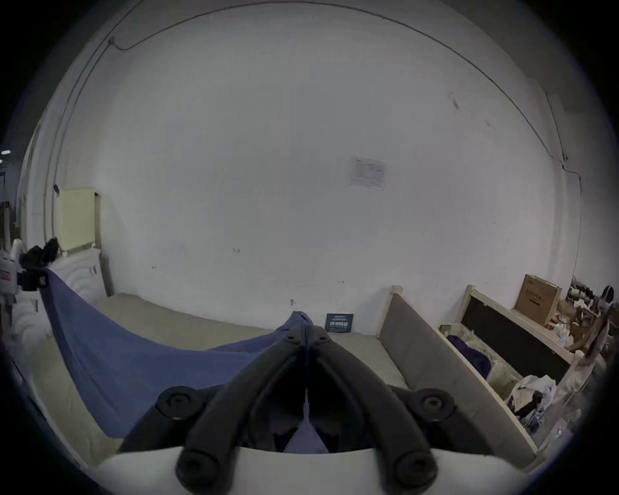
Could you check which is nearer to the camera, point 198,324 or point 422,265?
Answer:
It's point 198,324.
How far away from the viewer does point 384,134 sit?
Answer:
Approximately 0.893 m.
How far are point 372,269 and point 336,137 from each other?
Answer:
Looks like 0.791 m.
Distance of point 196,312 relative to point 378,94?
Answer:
About 1.821 m, straight-line.
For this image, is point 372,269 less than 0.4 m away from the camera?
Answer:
No
